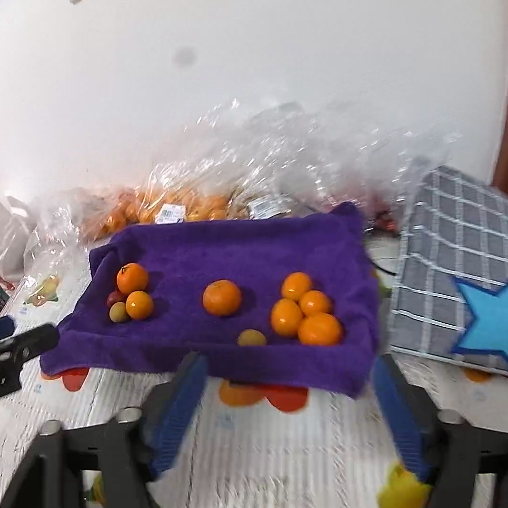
Input: Is the 11 cm finger gap wide enough to fit the lone orange seen at column 221, row 297? Return JSON.
Output: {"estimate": true}
Input: From what you can see on screen, is the purple towel seen at column 235, row 254 up or down from the small yellowish fruit seen at column 251, row 337? Return JSON.
Output: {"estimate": "up"}
Input: Looking at the small yellowish fruit seen at column 251, row 337, would the purple towel seen at column 235, row 254 have to come closer to the camera or go farther from it to end up there? Return JSON.
Output: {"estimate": "closer"}
